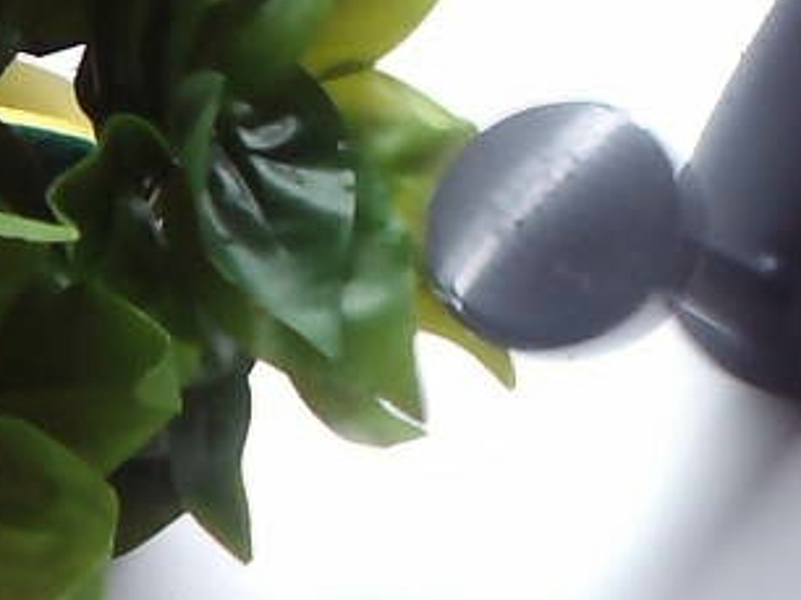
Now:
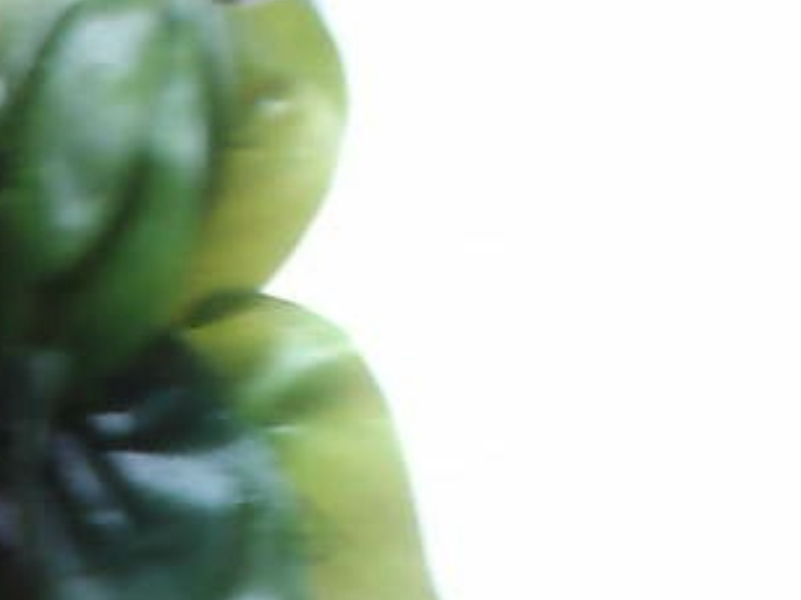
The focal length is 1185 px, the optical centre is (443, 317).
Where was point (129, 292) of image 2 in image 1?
[278, 28]
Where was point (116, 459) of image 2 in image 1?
[257, 164]
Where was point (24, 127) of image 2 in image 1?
out of view
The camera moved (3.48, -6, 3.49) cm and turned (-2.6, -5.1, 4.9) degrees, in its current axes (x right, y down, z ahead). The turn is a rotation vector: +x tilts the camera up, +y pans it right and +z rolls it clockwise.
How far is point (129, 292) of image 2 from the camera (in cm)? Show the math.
Match in image 1: (278, 28)
Lens distortion: small
With the camera's turn undone = (278, 28) rotated by (2.6, 5.1, -4.9) degrees = (357, -16)
Parallax in y = -16 - 292 = -308 px
Pixels from centre = -16 - 317 = -333 px
Depth = (focal length * move down - pixels from centre * move ahead) / parallax = (1185 * (-6) - (-333) * 3.49) / (-308) = (-7110 - (-1162.17)) / (-308) = -5947.83 / (-308) = 19.3 cm
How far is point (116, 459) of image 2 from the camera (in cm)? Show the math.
Match in image 1: (257, 164)
Lens distortion: small
With the camera's turn undone = (257, 164) rotated by (2.6, 5.1, -4.9) degrees = (348, 123)
Parallax in y = 123 - 459 = -336 px
Pixels from centre = 123 - 317 = -194 px
Depth = (focal length * move down - pixels from centre * move ahead) / parallax = (1185 * (-6) - (-194) * 3.49) / (-336) = (-7110 - (-677.06)) / (-336) = -6432.94 / (-336) = 19.1 cm
